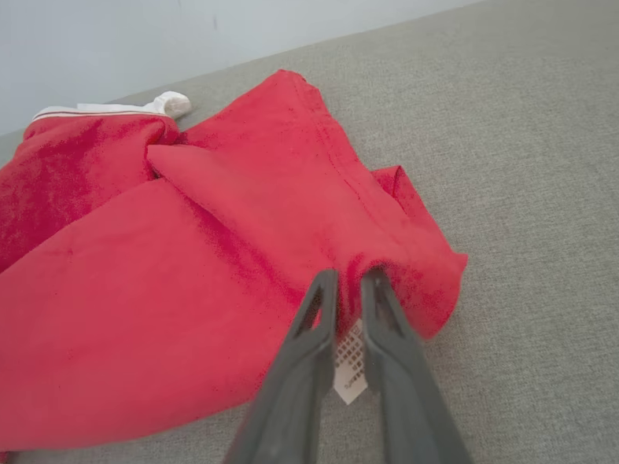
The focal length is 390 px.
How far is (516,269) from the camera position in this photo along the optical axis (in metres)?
0.183

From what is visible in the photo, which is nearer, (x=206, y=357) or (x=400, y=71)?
(x=206, y=357)

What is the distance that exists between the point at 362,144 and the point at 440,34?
16.9 cm

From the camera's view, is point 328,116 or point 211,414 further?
point 328,116

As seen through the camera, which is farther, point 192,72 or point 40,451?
point 192,72

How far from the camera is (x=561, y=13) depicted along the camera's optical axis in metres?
0.336

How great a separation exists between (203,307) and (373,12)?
1.680ft

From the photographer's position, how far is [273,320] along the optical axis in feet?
0.609

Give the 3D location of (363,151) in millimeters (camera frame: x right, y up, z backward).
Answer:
(38, 56, -270)

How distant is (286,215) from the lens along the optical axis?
0.686 ft

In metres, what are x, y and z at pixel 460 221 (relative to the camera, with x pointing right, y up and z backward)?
(0.086, 0.007, -0.210)

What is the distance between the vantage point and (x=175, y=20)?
1.896ft

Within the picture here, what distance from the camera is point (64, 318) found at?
225 millimetres

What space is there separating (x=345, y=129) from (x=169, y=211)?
5.37 inches

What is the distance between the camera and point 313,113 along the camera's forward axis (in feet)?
0.953

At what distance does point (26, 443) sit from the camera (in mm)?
193

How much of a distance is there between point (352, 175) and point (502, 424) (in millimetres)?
150

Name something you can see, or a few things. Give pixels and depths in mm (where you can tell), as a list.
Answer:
- white care label [351, 362]
- red cloth [174, 286]: 219 mm
